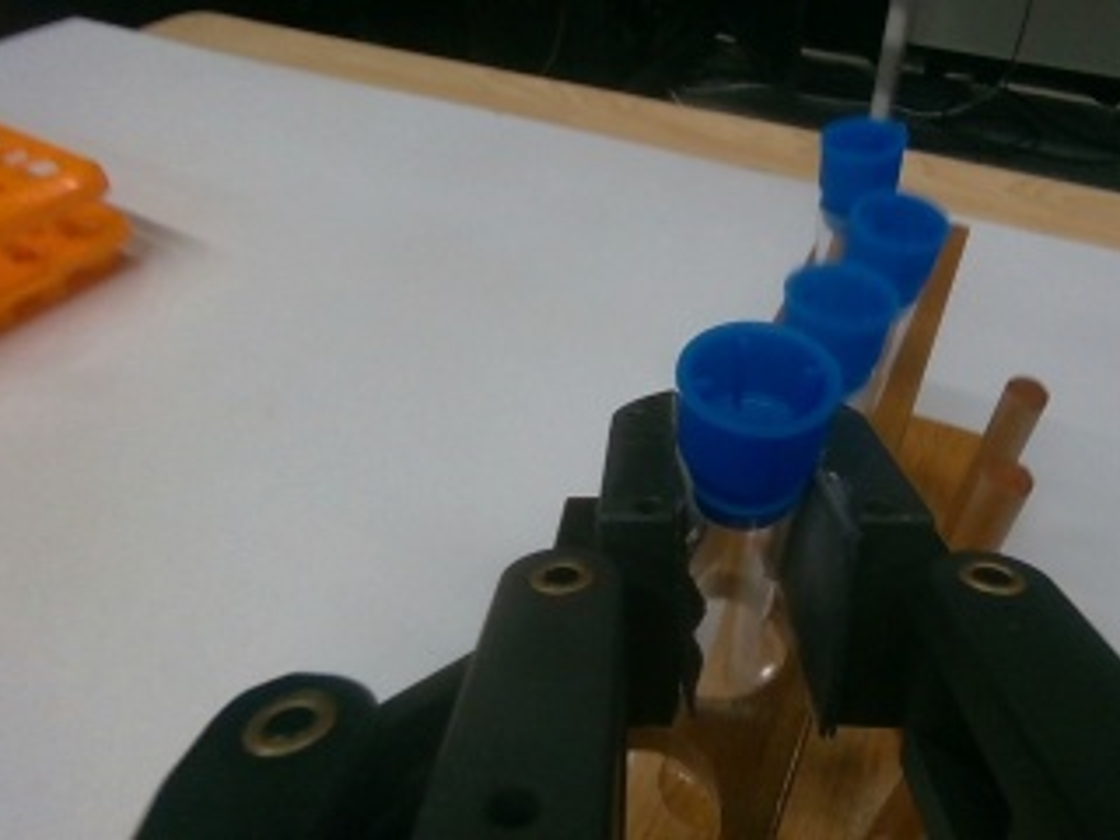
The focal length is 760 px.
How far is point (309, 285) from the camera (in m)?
0.330
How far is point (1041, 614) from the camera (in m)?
0.065
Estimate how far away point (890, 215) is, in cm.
11.4
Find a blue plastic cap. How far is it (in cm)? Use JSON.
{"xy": [743, 484], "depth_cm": 8.1}
